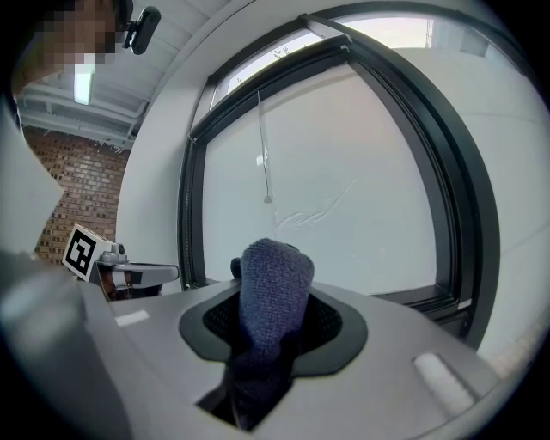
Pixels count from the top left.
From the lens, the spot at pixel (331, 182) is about 29.9cm away.
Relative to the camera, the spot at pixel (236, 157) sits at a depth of 48.9cm.
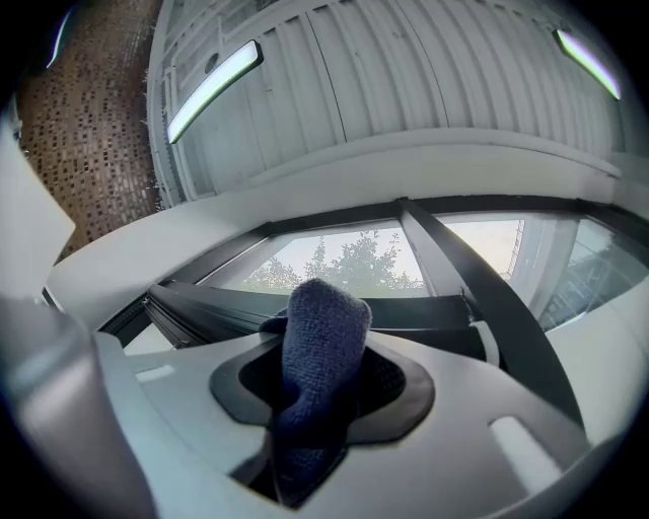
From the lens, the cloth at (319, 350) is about 7.0cm away.
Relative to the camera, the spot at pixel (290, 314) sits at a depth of 7.9cm.
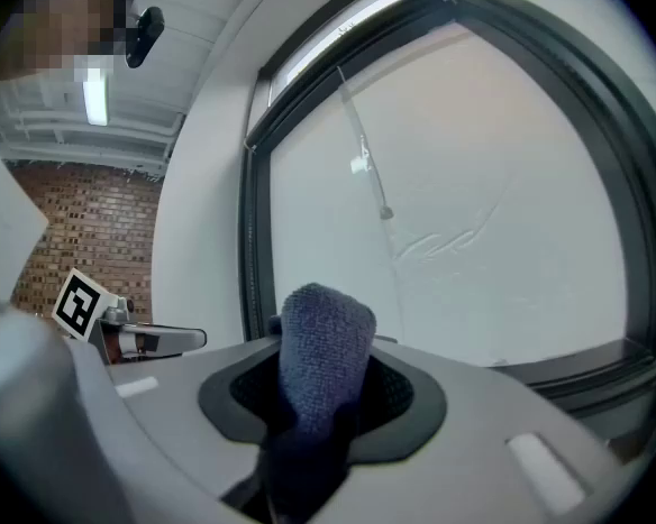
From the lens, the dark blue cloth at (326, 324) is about 7.0cm away.
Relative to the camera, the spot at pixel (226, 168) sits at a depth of 56.9cm.
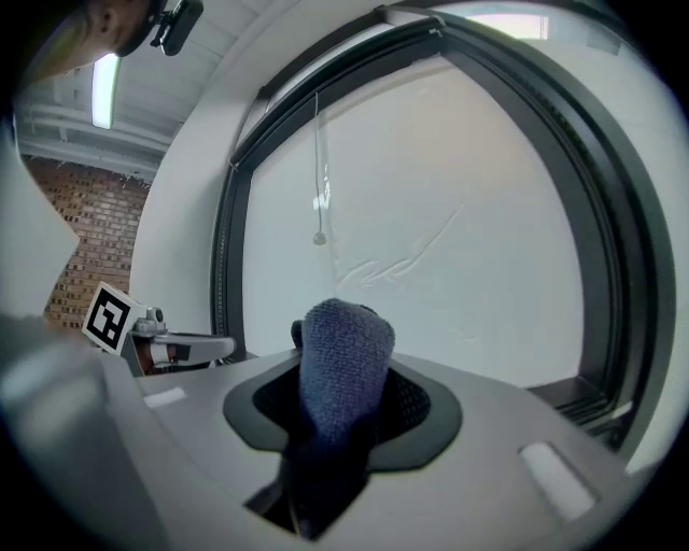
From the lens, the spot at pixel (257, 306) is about 44.7cm away.
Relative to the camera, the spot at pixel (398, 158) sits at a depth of 25.0cm.
